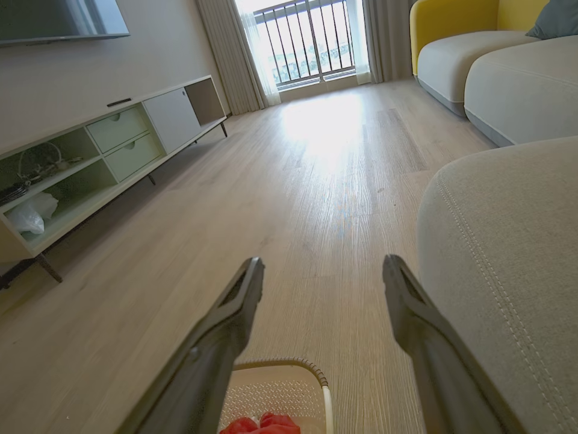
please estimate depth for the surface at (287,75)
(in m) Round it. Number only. 3.4
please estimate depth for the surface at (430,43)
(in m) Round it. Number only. 2.0
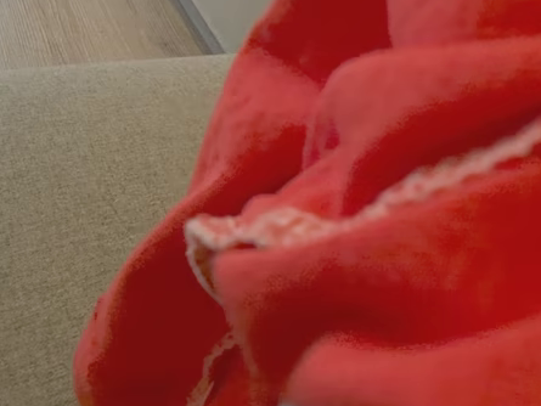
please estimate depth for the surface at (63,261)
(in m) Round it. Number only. 0.2
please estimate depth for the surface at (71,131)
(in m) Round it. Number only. 0.3
